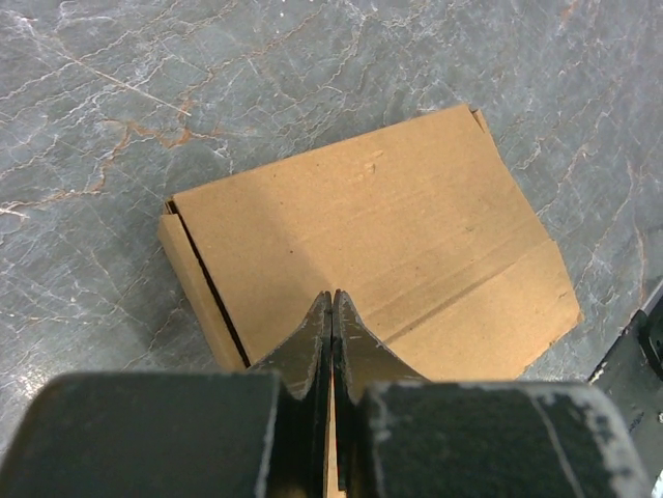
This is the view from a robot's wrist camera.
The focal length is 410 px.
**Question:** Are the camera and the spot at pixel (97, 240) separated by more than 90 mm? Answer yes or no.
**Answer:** yes

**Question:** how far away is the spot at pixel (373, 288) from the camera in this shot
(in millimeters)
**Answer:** Depth: 173 mm.

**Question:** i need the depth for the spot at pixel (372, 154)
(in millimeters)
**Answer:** Roughly 195 mm.

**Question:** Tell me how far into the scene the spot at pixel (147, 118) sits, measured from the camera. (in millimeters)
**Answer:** 203 mm or so.

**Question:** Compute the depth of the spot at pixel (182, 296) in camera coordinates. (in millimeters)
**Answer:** The camera is 199 mm from the spot at pixel (182, 296).

